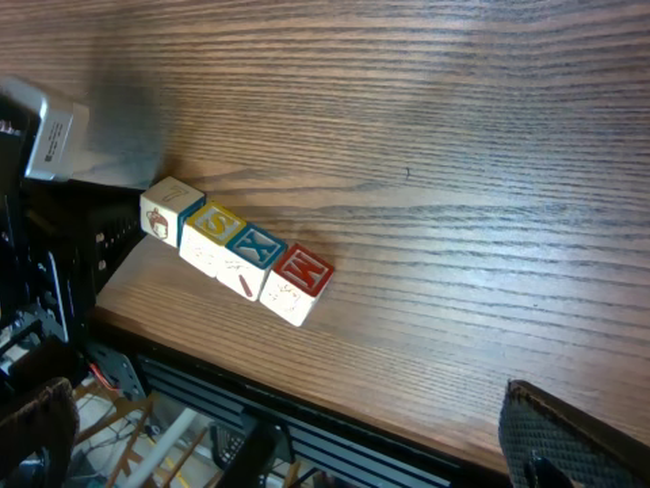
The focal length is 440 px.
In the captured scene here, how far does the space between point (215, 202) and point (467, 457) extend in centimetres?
24.3

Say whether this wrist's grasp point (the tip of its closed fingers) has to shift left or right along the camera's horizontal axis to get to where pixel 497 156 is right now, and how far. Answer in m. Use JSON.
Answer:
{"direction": "right", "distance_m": 0.081}

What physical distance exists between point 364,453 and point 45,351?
33.3 cm

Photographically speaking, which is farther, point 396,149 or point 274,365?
point 274,365

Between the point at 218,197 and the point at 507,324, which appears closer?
the point at 507,324

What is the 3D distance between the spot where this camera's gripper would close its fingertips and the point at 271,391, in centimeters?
29.5

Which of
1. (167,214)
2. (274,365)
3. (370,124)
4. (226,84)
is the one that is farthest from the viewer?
(274,365)

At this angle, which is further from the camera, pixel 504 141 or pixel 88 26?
pixel 88 26

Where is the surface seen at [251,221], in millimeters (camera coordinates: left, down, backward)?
(48, -14, -278)

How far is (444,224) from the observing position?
0.724ft

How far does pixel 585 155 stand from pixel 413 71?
0.246 feet

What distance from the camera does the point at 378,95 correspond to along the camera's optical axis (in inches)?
7.86

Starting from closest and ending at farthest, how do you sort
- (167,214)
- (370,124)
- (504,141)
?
1. (504,141)
2. (370,124)
3. (167,214)

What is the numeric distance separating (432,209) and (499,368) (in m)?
0.103

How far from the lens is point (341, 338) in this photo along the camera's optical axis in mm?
300

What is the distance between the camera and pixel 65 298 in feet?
0.701

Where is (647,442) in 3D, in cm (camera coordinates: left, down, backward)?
(-16.4, 10.1, -23.8)

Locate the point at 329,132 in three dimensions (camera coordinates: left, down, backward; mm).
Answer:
(-2, -56, -221)

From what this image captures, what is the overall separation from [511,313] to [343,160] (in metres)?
0.115

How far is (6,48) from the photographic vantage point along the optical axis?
29.3cm

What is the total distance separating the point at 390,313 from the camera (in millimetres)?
269

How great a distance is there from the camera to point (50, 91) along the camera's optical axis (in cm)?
19.4

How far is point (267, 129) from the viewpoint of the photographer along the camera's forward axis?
0.771ft

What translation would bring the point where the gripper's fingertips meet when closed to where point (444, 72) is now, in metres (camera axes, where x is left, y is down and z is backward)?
(-0.057, -0.104, -0.089)

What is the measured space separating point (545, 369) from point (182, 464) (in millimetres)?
2270

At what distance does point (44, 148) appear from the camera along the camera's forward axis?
195 mm

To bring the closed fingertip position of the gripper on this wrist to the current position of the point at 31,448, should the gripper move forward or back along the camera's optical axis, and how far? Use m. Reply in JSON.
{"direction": "back", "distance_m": 0.020}
